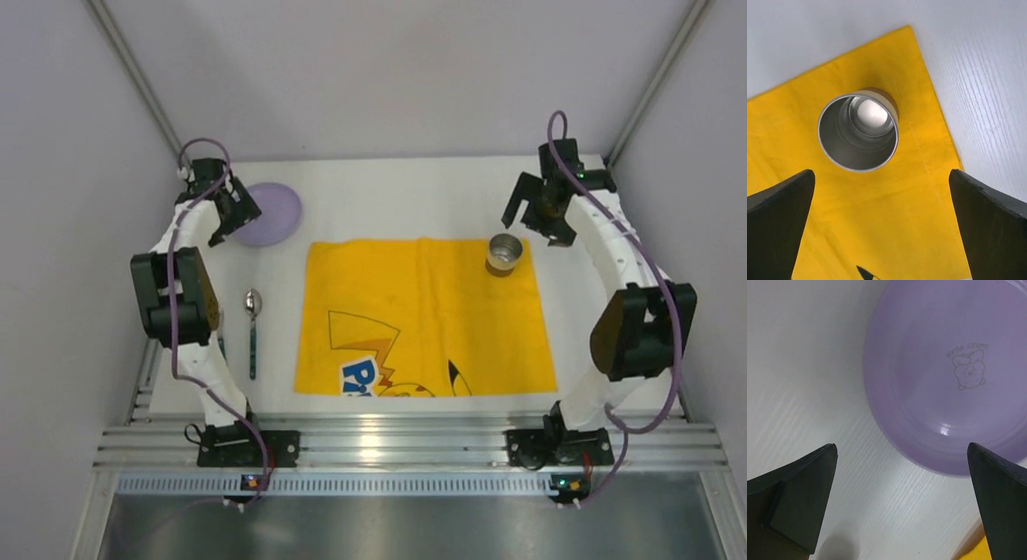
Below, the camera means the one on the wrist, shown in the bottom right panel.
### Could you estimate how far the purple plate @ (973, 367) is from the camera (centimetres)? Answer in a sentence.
From the lens, the purple plate @ (973, 367) is about 20.6 centimetres away.

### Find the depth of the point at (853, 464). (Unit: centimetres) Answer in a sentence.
The point at (853, 464) has a depth from the camera of 22.0 centimetres.

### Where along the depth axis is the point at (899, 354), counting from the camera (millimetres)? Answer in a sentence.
The point at (899, 354) sits 198 millimetres from the camera.

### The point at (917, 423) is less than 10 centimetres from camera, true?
No

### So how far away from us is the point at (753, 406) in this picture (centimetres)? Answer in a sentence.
Seen from the camera, the point at (753, 406) lies at a depth of 19.8 centimetres.

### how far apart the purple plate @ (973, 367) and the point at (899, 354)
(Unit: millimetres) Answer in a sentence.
Going straight from the purple plate @ (973, 367) to the point at (899, 354) covers 69 millimetres.

